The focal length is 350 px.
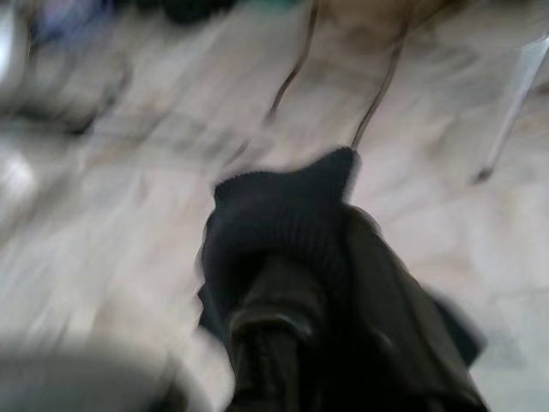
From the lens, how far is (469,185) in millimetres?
939

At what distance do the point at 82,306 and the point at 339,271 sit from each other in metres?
1.165

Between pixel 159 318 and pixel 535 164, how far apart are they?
3.635 feet

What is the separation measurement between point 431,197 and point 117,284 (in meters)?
0.954

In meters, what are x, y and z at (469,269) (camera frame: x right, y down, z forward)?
(0.470, 0.156, 0.825)

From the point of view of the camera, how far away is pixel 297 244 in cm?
6.4

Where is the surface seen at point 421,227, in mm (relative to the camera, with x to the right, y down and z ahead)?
(384, 61, 900)

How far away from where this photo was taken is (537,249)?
81.6 centimetres

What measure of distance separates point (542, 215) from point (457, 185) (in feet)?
0.671

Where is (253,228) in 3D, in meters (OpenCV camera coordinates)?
(-0.004, 0.005, 0.068)

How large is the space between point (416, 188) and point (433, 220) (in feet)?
0.369

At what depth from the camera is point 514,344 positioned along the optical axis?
2.303 feet

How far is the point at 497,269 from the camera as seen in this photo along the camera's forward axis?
32.01 inches

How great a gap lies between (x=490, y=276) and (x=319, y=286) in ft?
2.990

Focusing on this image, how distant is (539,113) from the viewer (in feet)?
3.369

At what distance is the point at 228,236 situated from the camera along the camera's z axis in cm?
7.1

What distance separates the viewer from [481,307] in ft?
2.535

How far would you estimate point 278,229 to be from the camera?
65mm
